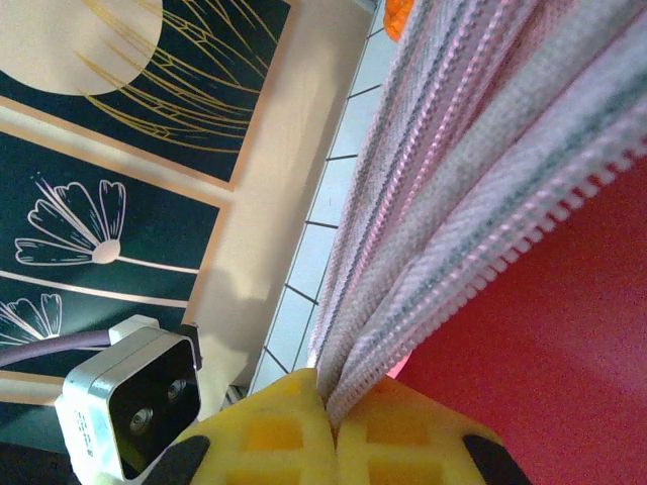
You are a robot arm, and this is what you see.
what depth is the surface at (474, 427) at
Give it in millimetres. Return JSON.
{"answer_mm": 65}
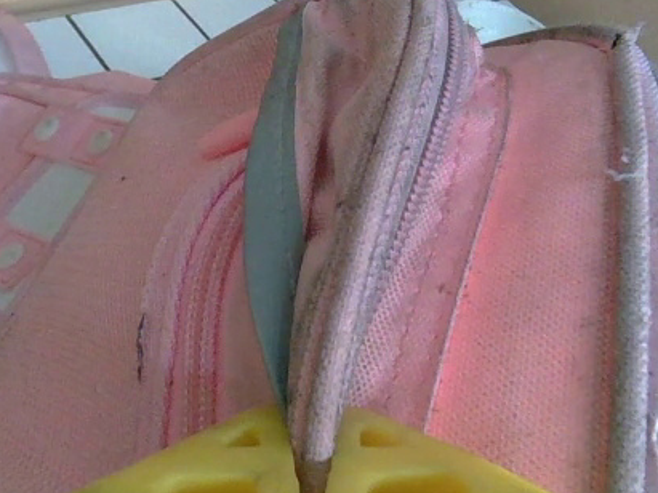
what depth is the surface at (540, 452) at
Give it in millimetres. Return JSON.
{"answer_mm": 92}
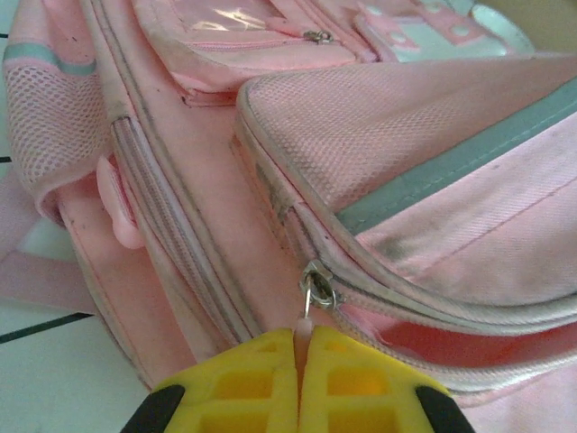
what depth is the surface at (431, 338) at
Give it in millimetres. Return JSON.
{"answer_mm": 117}
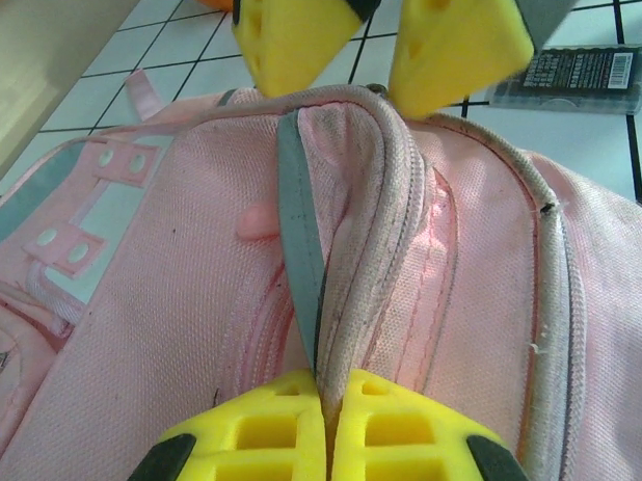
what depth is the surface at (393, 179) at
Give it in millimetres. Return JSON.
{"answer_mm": 94}
